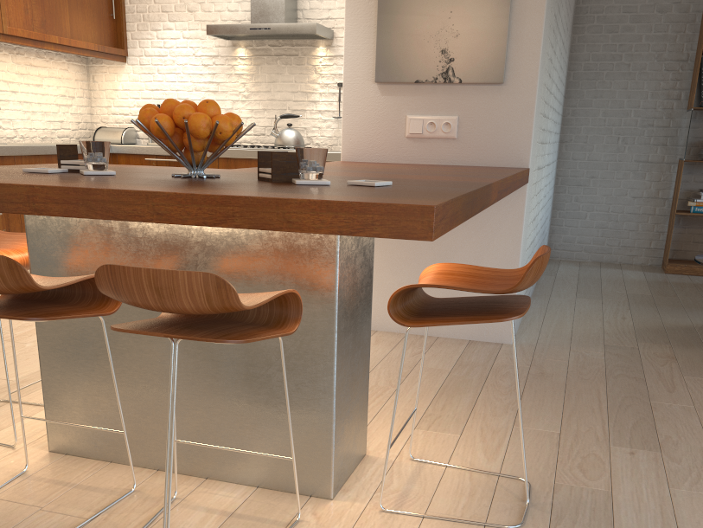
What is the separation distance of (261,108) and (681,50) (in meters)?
3.63

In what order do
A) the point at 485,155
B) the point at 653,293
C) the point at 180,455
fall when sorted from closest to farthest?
the point at 180,455
the point at 485,155
the point at 653,293

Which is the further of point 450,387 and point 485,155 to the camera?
point 485,155

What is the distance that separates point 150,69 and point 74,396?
5629 mm

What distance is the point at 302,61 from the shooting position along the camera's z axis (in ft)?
23.1

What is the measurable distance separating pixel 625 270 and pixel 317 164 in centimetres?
519

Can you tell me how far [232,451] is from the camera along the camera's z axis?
227 cm

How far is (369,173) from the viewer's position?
289cm

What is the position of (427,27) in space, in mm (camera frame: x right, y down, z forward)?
(374, -1148, 3973)

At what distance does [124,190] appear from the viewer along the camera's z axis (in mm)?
1784

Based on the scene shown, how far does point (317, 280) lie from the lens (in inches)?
83.1

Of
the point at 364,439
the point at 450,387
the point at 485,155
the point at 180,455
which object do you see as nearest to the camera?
the point at 180,455

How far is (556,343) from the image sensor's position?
4137 mm

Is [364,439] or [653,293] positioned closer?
[364,439]

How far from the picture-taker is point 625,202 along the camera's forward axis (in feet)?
22.9

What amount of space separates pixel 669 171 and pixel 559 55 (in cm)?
212

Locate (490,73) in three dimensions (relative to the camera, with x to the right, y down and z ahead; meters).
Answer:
(0.68, -0.92, 3.91)

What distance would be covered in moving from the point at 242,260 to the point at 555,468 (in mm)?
1256

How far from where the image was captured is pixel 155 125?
220 cm

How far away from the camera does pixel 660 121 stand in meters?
6.82

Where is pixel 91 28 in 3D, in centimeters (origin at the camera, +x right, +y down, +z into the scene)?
(-232, -206, 711)

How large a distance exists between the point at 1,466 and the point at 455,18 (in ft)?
9.56

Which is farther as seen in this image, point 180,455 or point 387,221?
point 180,455
